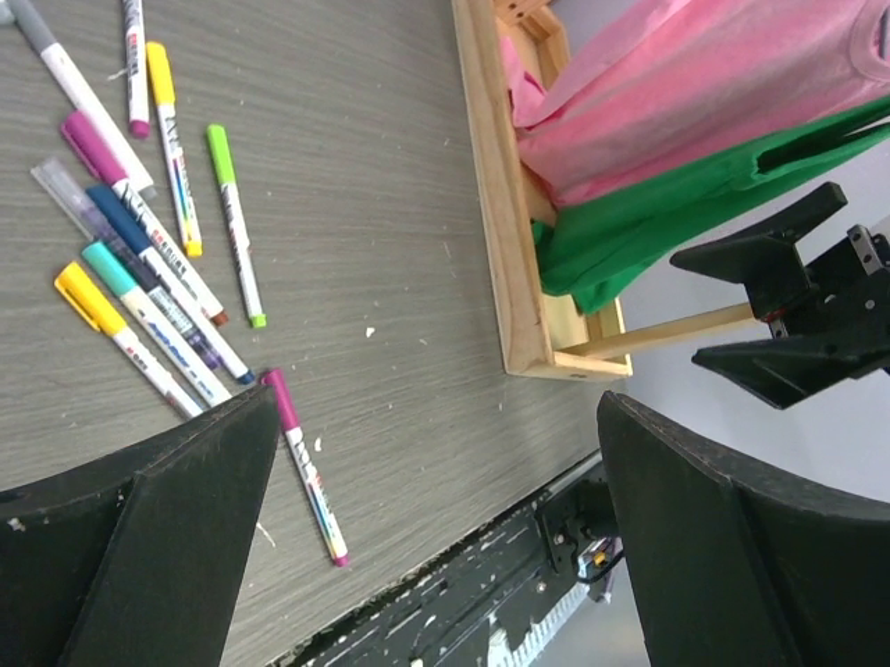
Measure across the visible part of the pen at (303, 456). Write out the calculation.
True size: about 14.2 cm
Edge pixels: (269, 371), (346, 564)
Apparent size = sqrt((346 - 269)^2 + (564 - 371)^2) = 208 px
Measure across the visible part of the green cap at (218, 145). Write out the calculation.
True size: about 4.1 cm
Edge pixels: (214, 124), (227, 183)
Apparent size = sqrt((227 - 214)^2 + (183 - 124)^2) = 60 px
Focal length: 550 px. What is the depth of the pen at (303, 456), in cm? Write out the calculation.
Depth = focal length * true size / apparent size = 550 * 14.2 / 208 = 37.5 cm
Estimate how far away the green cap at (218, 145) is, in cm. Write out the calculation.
Depth = focal length * true size / apparent size = 550 * 4.1 / 60 = 37.6 cm
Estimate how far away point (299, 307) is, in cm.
40.0
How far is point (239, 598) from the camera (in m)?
0.317
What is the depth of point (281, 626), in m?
0.333
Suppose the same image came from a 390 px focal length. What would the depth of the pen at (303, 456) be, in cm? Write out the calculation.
Depth = focal length * true size / apparent size = 390 * 14.2 / 208 = 26.6 cm
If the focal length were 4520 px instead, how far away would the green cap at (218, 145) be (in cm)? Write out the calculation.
Depth = focal length * true size / apparent size = 4520 * 4.1 / 60 = 308.9 cm
